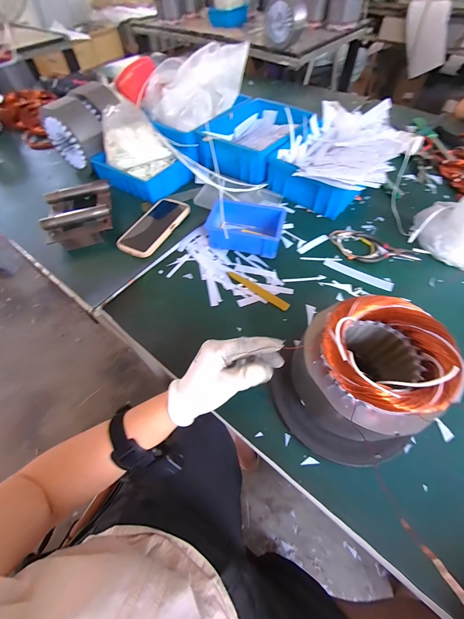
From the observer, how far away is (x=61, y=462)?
30.6 cm

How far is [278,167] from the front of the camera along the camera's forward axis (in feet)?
1.88

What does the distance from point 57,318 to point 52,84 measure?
1.03 metres

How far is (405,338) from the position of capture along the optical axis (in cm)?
28.9

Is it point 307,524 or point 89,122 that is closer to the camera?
point 89,122

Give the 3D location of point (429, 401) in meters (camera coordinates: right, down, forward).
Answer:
(0.173, 0.080, 0.223)

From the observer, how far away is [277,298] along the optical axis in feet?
1.51

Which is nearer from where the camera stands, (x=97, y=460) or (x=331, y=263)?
(x=97, y=460)

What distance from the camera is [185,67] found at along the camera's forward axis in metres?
0.63

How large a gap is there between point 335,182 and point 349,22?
4.716 ft

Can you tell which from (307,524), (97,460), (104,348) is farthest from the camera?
(104,348)

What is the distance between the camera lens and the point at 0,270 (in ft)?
5.00

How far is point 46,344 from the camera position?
4.361 ft

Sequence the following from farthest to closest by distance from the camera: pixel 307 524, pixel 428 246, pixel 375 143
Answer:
pixel 307 524 → pixel 375 143 → pixel 428 246

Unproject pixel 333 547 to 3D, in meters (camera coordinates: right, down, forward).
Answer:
(0.342, 0.799, 0.855)

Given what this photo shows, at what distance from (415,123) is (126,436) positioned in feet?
3.92

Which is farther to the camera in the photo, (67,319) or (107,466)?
(67,319)

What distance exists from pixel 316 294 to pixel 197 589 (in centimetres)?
43.9

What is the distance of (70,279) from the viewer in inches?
19.62

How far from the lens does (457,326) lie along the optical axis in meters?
0.43

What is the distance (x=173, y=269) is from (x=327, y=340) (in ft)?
1.12

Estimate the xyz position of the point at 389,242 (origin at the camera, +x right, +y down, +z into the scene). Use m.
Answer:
(0.332, -0.141, 0.536)

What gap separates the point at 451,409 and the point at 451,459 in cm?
6.8
